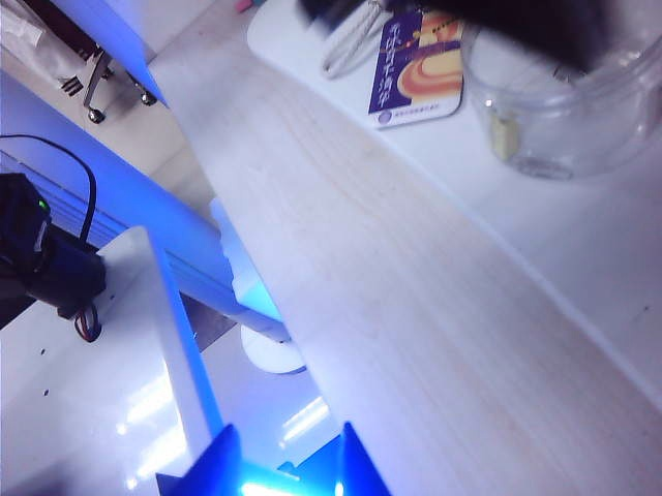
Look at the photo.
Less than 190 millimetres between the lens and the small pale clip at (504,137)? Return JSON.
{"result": false}
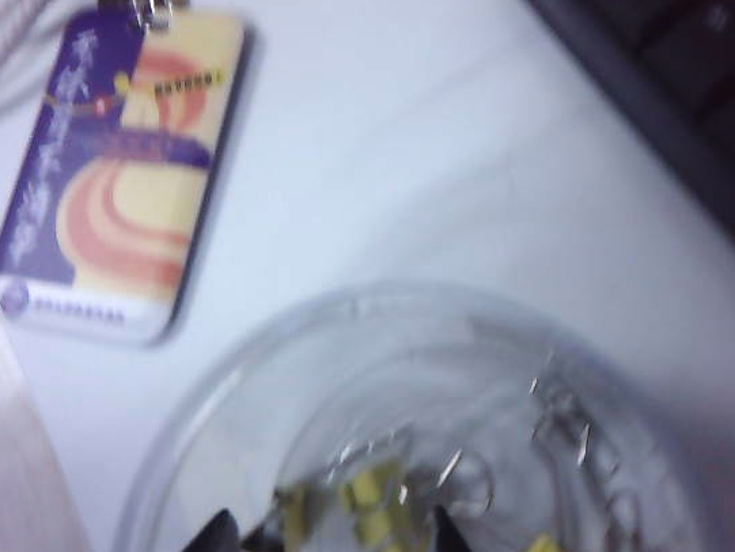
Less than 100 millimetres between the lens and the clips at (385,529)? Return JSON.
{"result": false}
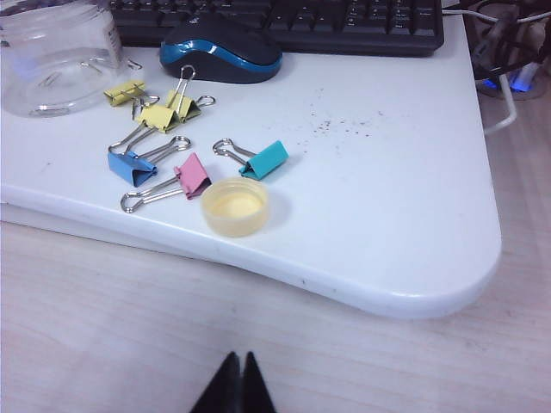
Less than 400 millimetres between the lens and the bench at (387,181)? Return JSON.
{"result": true}
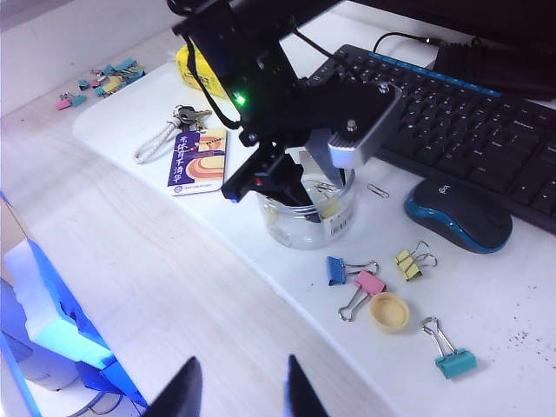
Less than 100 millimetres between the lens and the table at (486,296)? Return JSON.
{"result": false}
